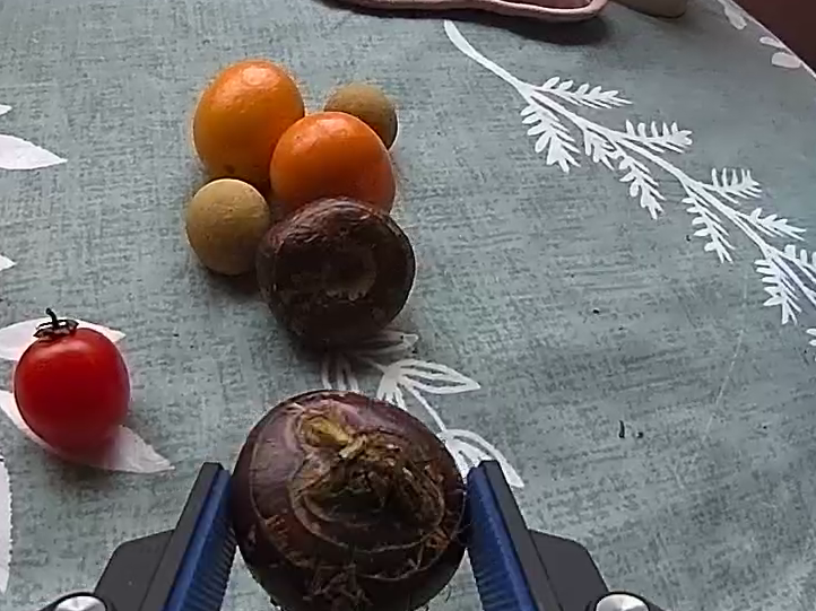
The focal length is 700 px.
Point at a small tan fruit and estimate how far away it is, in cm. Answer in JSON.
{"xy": [228, 212], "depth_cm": 19.5}
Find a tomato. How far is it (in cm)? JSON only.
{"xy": [71, 385], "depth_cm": 15.2}
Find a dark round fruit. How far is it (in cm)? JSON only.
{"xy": [347, 497], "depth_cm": 10.7}
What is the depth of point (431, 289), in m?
0.21
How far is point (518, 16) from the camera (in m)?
0.33
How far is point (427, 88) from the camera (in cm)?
28.3
